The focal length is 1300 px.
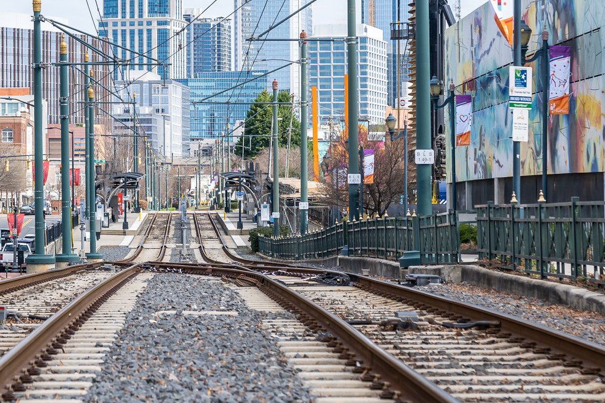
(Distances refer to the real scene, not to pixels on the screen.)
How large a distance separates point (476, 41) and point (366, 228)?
111 feet

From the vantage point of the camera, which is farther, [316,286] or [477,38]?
[477,38]

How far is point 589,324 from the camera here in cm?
1558

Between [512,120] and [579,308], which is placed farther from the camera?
[512,120]

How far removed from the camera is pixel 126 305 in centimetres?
1981

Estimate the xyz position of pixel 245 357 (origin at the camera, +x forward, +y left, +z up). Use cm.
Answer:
(1185, 52, -141)

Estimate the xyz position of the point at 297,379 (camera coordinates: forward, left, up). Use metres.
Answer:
(10.41, 0.05, -1.40)

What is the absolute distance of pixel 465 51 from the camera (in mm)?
73397

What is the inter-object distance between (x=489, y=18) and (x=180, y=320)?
52.3 m

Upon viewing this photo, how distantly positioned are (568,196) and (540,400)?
154 ft

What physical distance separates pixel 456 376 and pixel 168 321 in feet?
20.1

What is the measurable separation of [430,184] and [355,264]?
925 centimetres

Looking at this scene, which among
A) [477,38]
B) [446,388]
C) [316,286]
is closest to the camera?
[446,388]

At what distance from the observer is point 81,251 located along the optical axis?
7121 centimetres

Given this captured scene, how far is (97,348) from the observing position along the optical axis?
42.1 ft

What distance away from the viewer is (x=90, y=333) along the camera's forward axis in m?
14.5

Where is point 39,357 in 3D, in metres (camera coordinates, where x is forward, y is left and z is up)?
(11.73, 2.39, -1.42)

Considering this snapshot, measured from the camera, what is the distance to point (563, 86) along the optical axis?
2787cm

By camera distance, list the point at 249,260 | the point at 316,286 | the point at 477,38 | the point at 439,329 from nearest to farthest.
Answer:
the point at 439,329
the point at 316,286
the point at 249,260
the point at 477,38

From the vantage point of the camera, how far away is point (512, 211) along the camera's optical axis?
24.4m

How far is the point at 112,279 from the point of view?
2876 centimetres

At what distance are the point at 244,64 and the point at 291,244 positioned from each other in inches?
545

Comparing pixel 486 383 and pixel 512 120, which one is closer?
pixel 486 383
